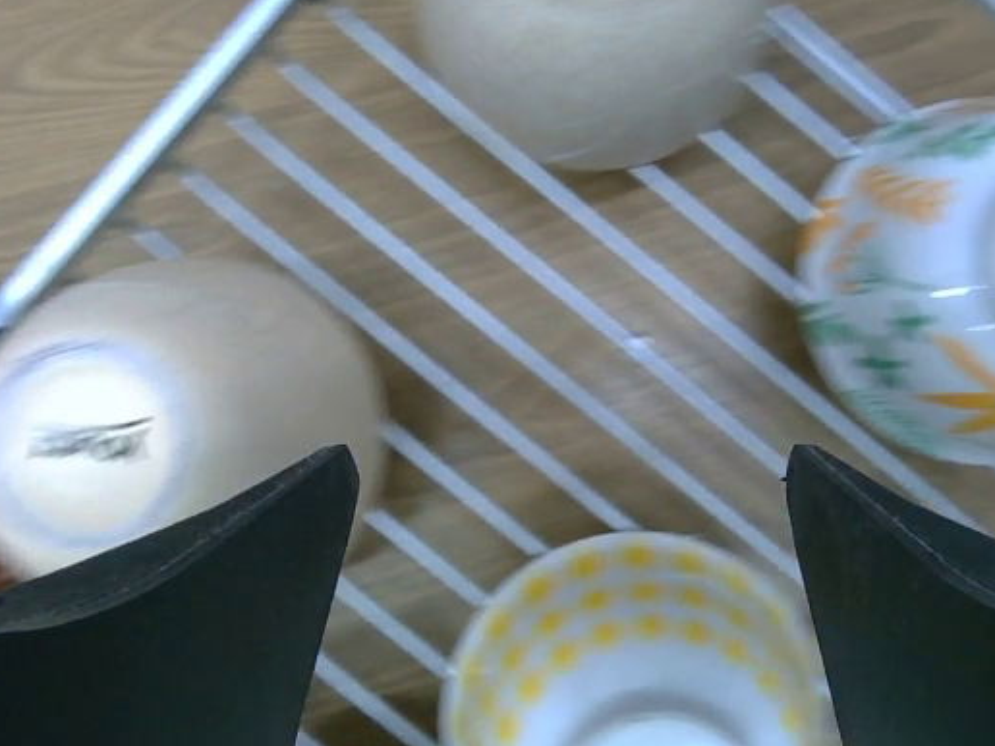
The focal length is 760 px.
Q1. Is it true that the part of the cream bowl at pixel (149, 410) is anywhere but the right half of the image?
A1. yes

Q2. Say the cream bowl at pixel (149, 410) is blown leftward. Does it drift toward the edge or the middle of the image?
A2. the edge

